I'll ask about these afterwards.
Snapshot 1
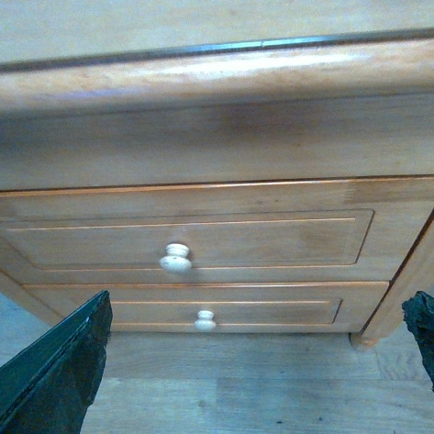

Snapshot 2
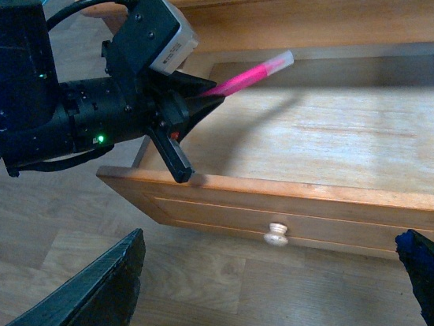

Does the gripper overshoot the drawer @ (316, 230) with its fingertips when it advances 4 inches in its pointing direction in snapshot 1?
No
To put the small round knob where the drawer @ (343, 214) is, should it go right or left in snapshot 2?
Right
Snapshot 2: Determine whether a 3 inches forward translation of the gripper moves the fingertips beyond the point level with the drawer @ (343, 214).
No
